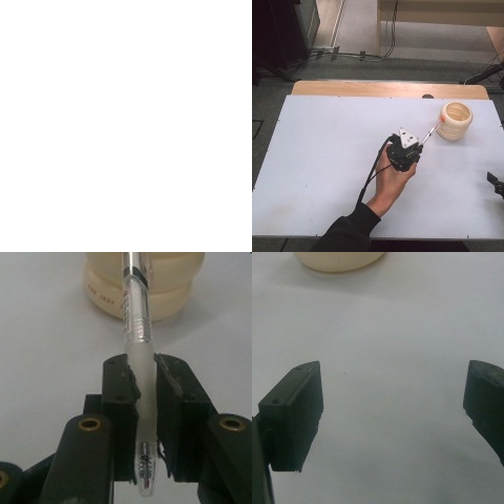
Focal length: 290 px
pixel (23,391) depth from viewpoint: 20.2 cm
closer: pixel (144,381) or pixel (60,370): pixel (144,381)
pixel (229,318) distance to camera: 28.8 cm
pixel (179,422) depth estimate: 7.9 cm
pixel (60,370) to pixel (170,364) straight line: 13.6 cm
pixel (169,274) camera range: 22.2 cm
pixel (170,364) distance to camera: 9.8 cm
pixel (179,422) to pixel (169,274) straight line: 17.1 cm
